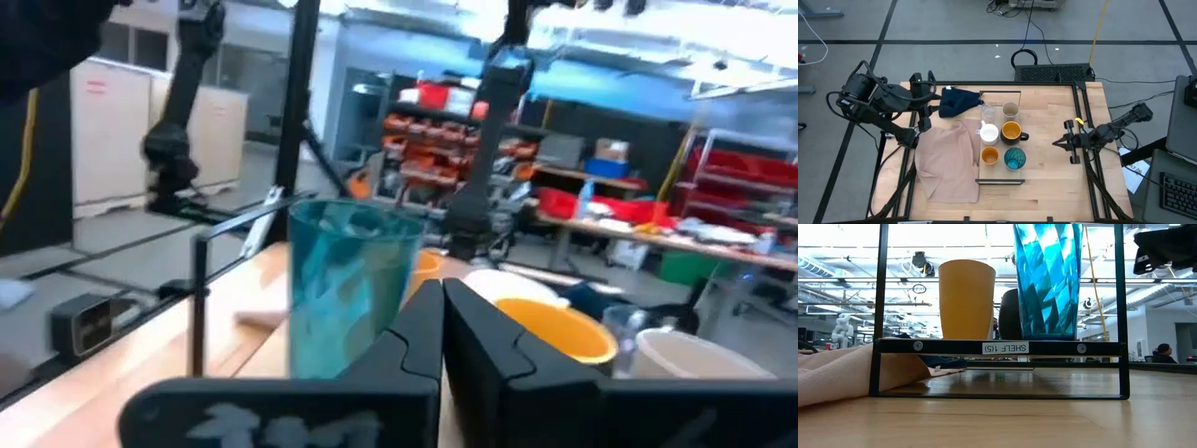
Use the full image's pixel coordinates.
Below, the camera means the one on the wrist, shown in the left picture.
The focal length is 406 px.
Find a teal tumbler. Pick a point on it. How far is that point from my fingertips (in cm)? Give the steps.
Where the fingertips would meet: at (439, 296), depth ≈ 10.9 cm
Teal tumbler: at (355, 287), depth ≈ 23.8 cm
Forward = object depth - fingertip depth = 23.8 - 10.9 = 12.9 cm
Right of the fingertips ≈ -3.7 cm
Down from the fingertips ≈ 1.7 cm
Distance = √(forward² + right² + down²) = √(12.9² + (-3.7)² + 1.7²) = 13.5 cm
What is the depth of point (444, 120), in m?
2.328
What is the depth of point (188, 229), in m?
3.245
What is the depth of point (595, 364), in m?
0.235
